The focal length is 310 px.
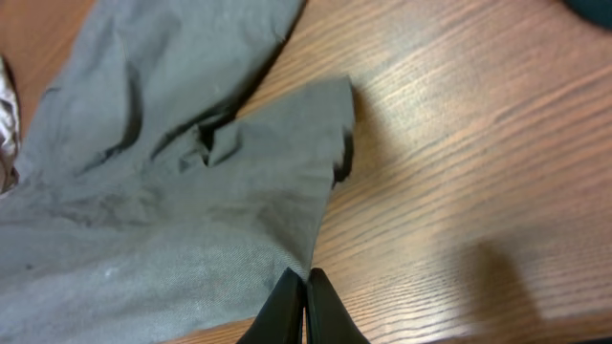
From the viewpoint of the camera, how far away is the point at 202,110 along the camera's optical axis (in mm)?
365

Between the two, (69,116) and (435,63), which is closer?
(435,63)

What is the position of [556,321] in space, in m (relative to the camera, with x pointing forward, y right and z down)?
(0.262, 0.216, 0.129)

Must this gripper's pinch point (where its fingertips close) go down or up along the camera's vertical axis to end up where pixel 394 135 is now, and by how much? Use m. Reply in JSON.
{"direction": "up", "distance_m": 0.070}

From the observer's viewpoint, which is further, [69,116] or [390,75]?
[69,116]

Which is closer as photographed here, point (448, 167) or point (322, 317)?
point (322, 317)

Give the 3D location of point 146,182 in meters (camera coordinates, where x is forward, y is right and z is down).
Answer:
(0.401, -0.203, 0.016)

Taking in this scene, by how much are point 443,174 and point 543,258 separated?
0.11m

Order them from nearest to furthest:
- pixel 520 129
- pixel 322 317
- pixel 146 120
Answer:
pixel 322 317
pixel 520 129
pixel 146 120

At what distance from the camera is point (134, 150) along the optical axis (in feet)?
1.35

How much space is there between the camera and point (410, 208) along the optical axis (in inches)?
11.99

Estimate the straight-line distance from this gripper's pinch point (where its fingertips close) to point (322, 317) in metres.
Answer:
0.03

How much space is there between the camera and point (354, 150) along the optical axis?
32.0 centimetres

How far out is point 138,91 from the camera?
0.41m

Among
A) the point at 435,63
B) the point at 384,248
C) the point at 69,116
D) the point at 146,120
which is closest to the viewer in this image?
the point at 435,63

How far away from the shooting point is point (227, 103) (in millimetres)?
364

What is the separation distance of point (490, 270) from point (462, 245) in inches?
1.26

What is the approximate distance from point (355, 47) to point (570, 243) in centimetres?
25.9

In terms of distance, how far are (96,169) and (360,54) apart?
390mm

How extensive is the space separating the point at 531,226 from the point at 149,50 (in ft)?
1.52

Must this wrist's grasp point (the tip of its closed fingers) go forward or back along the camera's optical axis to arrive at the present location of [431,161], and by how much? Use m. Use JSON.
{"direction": "forward", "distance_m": 0.199}

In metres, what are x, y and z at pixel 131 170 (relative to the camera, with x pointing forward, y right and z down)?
(0.409, -0.227, 0.000)

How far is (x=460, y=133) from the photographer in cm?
28.3

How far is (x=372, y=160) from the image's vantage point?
12.43 inches

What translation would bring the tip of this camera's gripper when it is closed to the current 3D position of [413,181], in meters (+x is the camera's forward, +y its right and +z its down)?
(0.207, 0.108, -0.025)

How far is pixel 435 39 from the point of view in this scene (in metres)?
0.28

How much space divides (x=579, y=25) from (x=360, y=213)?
23.9cm
